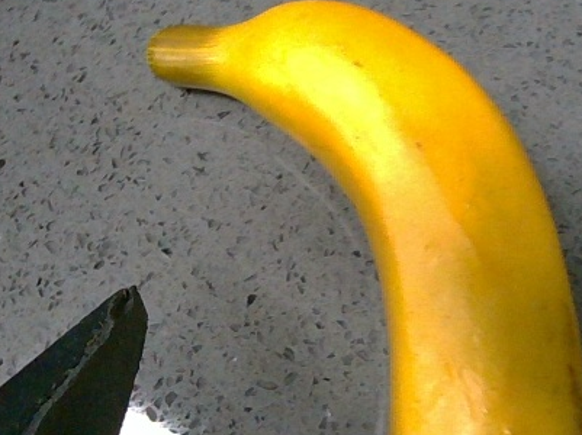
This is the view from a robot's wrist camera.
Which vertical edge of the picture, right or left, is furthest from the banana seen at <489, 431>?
left
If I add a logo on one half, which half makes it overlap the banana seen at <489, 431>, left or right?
right
